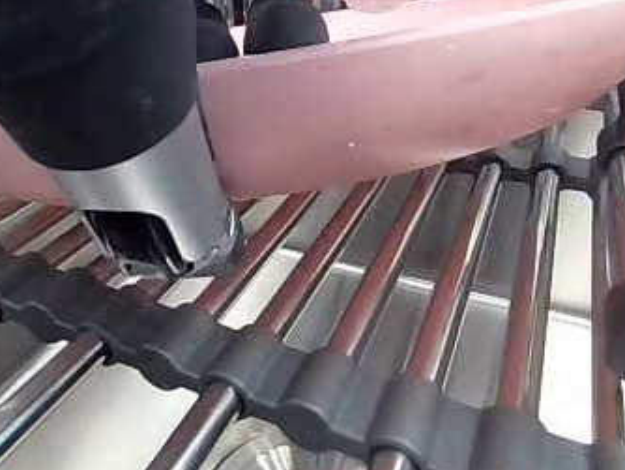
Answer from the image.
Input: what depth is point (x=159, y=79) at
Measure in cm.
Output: 6.2 cm
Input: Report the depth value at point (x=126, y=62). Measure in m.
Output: 0.057 m
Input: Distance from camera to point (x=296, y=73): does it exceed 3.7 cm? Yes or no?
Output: yes
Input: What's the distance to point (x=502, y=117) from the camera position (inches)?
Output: 3.6 in
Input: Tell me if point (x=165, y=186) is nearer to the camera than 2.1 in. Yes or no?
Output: no
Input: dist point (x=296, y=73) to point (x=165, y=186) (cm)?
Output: 2.4 cm
